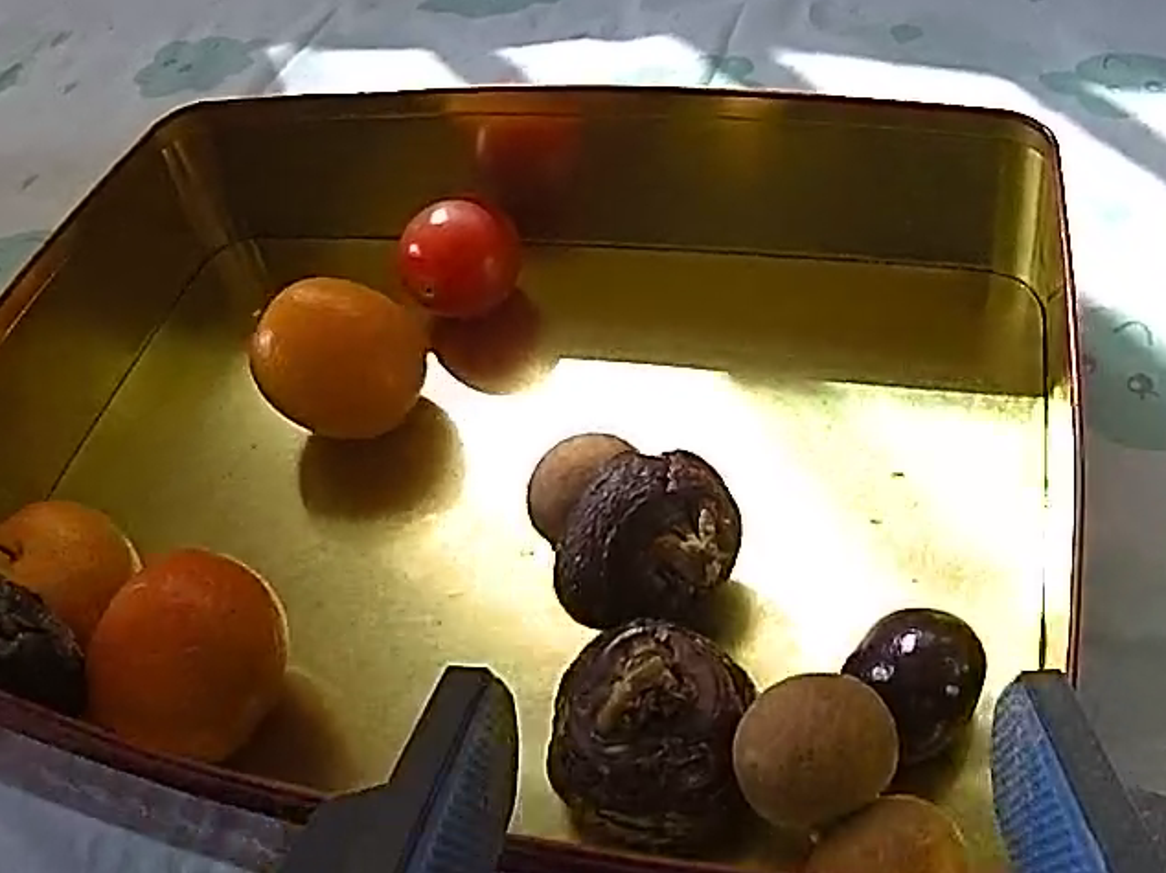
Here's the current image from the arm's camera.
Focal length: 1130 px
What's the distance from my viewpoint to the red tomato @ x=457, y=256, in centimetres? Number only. 26.2
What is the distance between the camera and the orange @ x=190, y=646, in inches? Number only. 6.9
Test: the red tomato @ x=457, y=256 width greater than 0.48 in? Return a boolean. true
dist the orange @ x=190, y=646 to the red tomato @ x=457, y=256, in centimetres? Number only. 11.9
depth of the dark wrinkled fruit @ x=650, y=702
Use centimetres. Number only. 17.3
